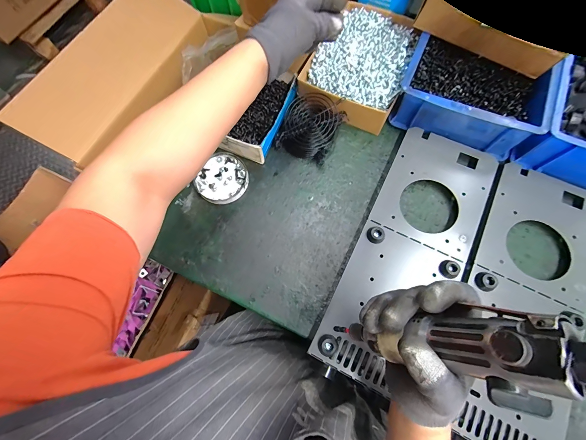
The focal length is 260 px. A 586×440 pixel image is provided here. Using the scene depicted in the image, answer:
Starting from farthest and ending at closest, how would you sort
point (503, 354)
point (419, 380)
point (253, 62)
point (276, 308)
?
point (276, 308) → point (253, 62) → point (419, 380) → point (503, 354)

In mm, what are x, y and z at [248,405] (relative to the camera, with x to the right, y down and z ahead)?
(-42, 176, 250)

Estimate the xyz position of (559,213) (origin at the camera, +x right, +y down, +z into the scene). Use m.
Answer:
(0.398, -0.009, 0.394)

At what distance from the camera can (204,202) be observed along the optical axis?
43.0 cm

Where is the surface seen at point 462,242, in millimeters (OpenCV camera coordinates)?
(246, 33, 383)

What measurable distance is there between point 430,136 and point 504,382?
38.3 cm

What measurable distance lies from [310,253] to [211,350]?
0.186m

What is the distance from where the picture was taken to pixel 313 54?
0.451 metres

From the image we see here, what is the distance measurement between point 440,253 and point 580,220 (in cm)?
21.8

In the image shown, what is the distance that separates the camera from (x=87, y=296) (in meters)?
0.180

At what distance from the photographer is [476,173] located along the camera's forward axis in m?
0.416

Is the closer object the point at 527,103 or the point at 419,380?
the point at 419,380

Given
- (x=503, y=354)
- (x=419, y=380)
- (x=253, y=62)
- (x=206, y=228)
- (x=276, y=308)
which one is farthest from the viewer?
(x=206, y=228)

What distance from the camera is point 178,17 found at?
736 millimetres

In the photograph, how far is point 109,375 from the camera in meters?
0.179

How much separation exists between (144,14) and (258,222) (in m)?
0.704

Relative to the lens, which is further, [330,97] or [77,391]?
[330,97]

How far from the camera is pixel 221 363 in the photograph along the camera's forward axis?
282 millimetres

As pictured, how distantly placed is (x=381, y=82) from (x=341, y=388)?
0.496m

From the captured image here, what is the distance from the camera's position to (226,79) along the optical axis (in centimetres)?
28.0

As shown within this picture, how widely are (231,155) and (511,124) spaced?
16.45 inches

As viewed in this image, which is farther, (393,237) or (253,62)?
(393,237)

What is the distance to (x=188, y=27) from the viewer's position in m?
0.749
